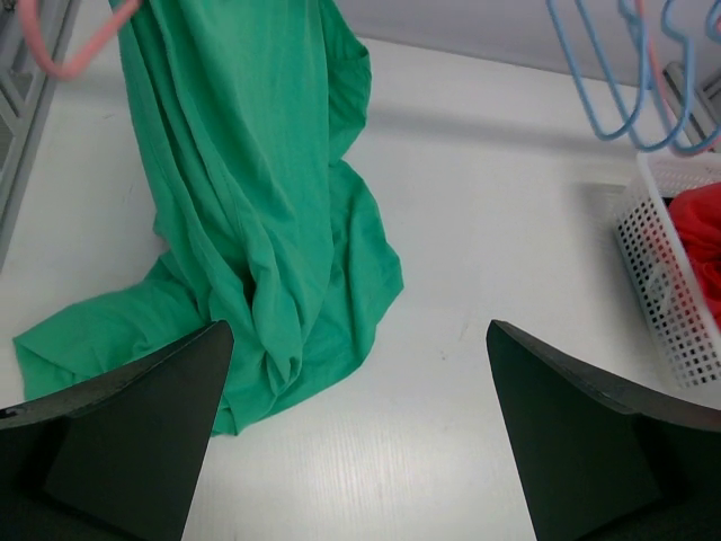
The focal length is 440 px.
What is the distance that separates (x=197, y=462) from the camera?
122 millimetres

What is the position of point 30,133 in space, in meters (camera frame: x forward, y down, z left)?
(0.446, -0.147, 0.339)

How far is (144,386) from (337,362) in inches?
13.94

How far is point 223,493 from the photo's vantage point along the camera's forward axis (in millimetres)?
370

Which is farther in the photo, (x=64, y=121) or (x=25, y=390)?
(x=64, y=121)

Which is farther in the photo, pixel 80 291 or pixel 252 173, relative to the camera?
pixel 80 291

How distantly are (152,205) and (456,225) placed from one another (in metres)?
0.353

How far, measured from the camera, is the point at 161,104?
8.90 inches

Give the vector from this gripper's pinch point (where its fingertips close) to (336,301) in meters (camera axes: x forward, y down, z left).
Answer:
(0.305, 0.007, 0.026)

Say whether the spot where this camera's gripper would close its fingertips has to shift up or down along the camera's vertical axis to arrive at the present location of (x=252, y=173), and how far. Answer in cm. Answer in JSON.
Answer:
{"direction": "up", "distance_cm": 8.5}

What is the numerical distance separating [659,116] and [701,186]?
0.279 m

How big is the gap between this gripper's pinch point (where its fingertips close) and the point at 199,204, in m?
0.168

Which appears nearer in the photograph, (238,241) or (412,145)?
(238,241)

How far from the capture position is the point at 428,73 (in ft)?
2.210

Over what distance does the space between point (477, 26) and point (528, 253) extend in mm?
407

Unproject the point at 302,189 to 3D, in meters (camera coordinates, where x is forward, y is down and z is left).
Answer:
(0.418, -0.083, 0.057)

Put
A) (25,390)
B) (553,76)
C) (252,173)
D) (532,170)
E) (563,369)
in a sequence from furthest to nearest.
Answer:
1. (553,76)
2. (532,170)
3. (25,390)
4. (252,173)
5. (563,369)

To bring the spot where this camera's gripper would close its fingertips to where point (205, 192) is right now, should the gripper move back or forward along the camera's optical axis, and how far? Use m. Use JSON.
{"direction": "forward", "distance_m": 0.111}

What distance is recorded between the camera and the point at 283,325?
362mm

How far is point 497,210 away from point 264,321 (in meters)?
0.378

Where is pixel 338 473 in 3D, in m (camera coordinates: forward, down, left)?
(0.399, 0.178, 0.022)

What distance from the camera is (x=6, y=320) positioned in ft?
1.255

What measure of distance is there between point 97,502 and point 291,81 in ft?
1.229

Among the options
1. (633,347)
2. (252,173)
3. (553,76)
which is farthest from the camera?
(553,76)

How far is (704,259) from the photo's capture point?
51.8 centimetres

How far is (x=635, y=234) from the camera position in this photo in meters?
0.574

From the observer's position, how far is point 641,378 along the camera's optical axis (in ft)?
1.740
